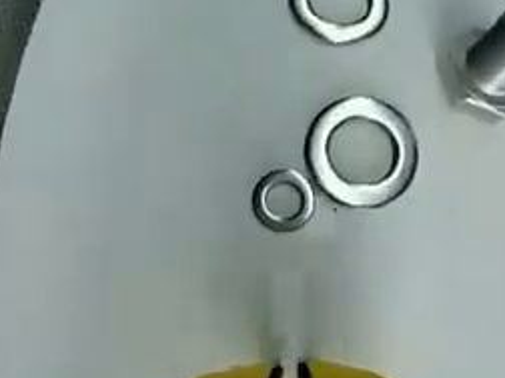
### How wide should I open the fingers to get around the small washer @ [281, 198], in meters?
about 0.019 m

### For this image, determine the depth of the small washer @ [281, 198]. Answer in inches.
about 5.2 in

